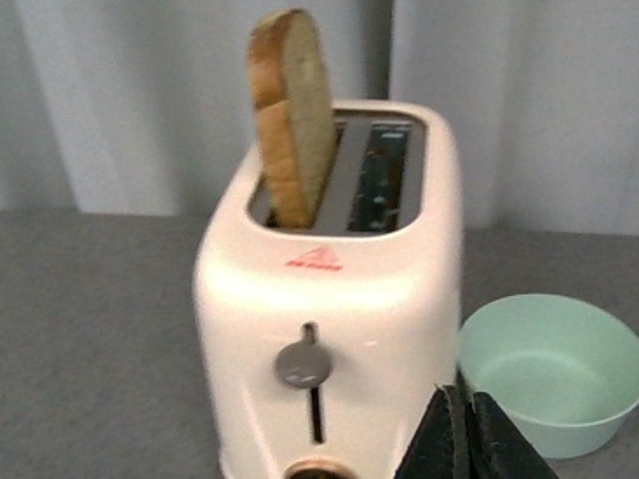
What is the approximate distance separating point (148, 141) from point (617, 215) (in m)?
0.43

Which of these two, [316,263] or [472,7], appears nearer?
[316,263]

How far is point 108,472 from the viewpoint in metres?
0.42

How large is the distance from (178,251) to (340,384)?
360 mm

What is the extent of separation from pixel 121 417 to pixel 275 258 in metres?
0.21

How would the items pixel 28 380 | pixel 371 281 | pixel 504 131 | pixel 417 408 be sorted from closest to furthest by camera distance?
pixel 371 281
pixel 417 408
pixel 28 380
pixel 504 131

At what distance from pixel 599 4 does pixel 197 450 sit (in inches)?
16.71

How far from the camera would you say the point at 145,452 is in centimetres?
43.5

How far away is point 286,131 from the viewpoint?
0.35 metres

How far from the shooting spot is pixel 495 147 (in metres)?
0.59

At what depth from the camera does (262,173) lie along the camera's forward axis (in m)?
0.39

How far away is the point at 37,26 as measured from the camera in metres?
0.59

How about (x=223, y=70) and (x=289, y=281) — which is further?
(x=223, y=70)

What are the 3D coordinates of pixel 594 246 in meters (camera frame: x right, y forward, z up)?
(0.253, 0.616, -0.006)

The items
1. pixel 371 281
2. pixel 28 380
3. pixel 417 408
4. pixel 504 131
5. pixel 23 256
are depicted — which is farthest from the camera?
pixel 23 256

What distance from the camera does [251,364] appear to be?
0.31 metres

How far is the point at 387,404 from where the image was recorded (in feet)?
1.04

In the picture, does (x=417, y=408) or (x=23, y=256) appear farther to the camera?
(x=23, y=256)

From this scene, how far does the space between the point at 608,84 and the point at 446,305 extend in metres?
0.32

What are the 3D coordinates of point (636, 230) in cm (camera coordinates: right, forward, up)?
(29.4, 61.8, 0.8)

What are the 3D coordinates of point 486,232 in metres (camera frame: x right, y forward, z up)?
(0.158, 0.646, 0.007)

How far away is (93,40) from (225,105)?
0.12 meters

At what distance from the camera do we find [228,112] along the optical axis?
2.053 ft
